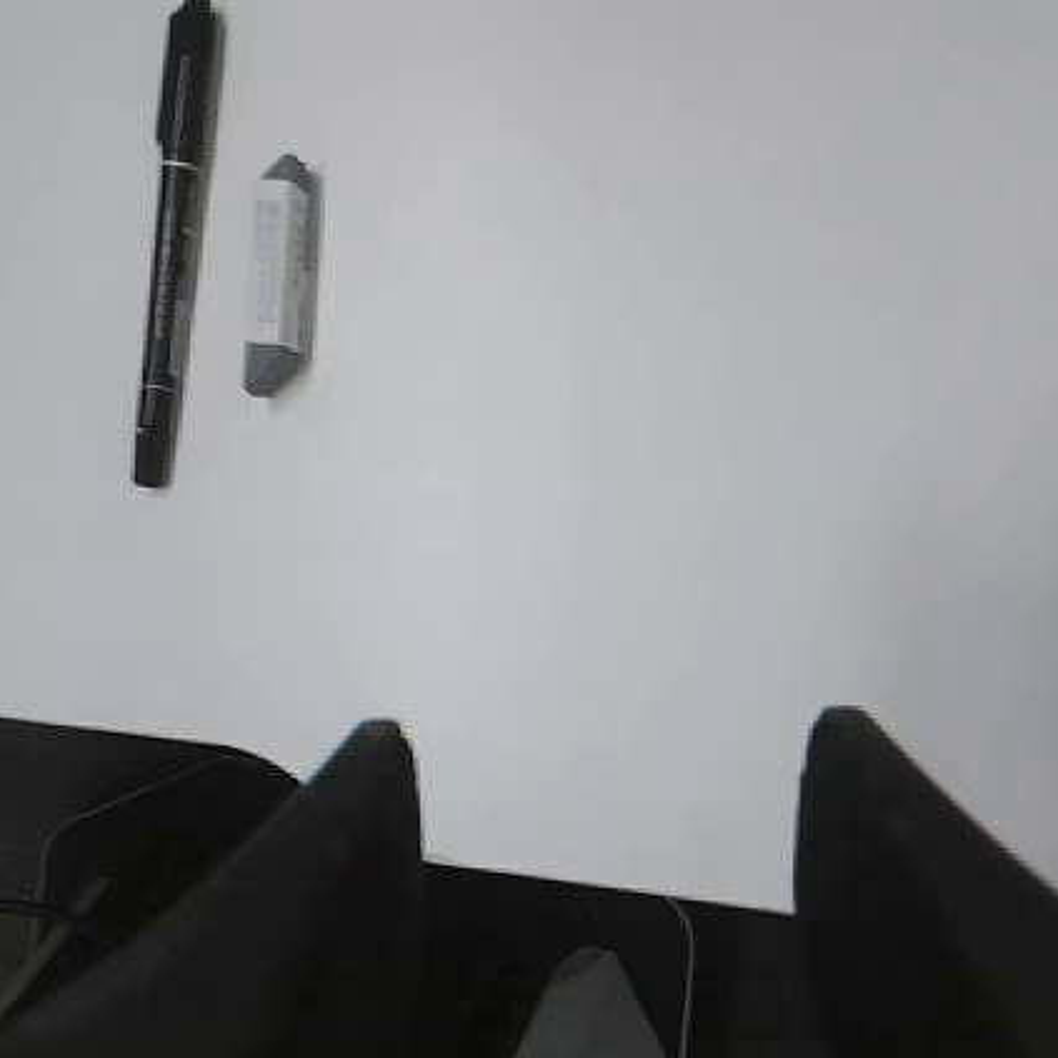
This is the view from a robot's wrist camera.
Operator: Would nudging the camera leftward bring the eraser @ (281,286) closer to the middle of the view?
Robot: Yes.
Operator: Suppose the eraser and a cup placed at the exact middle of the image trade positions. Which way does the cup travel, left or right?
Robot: Left.
